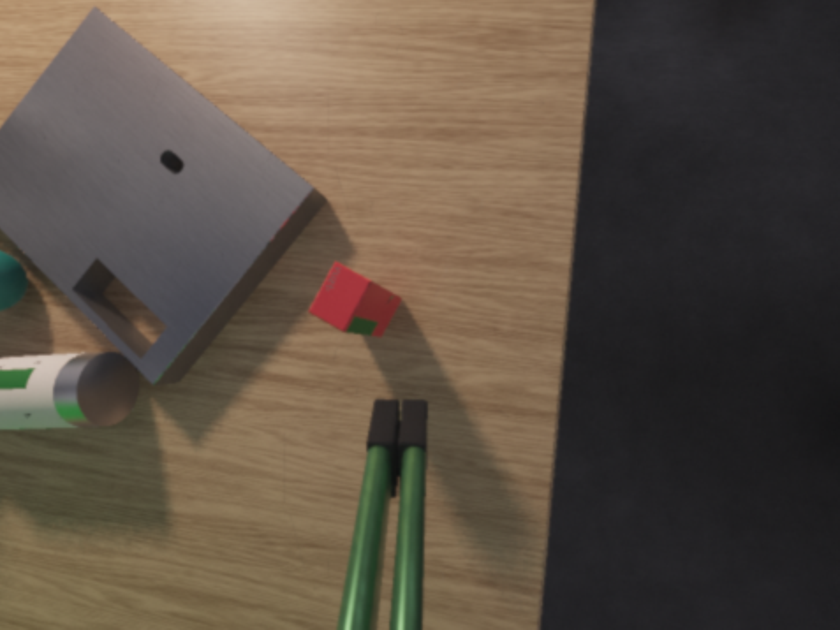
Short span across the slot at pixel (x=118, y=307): 0.025 m
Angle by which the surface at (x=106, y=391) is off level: 90°
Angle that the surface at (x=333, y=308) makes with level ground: 0°
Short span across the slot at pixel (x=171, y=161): 0.010 m
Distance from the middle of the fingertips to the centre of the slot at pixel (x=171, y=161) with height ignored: 0.214 m
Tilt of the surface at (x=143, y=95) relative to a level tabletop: 0°
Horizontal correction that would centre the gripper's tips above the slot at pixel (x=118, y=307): 0.198 m
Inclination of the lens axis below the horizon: 80°
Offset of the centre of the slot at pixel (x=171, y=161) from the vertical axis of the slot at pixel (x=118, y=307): 0.095 m
